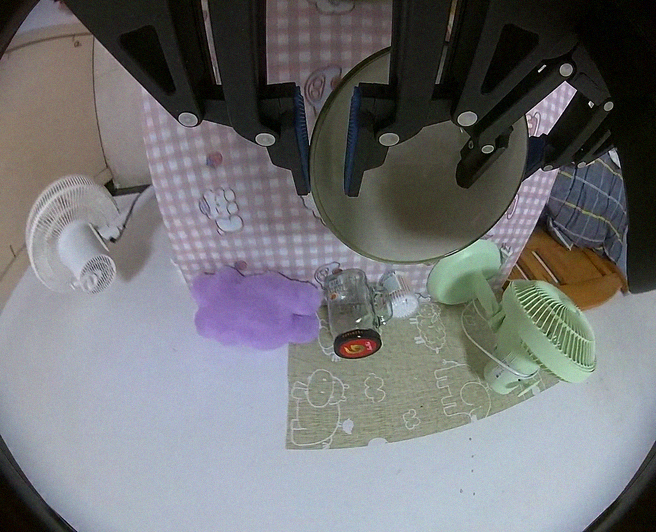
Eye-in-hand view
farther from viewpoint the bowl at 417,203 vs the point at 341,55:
point at 341,55
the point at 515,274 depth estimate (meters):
0.553
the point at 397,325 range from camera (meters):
0.485
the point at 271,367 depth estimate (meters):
0.400
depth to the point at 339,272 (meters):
0.444
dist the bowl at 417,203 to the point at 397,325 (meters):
0.383
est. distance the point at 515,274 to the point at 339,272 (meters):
0.504
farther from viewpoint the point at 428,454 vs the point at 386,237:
point at 428,454
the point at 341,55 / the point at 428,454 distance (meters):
0.570
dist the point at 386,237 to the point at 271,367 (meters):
0.355
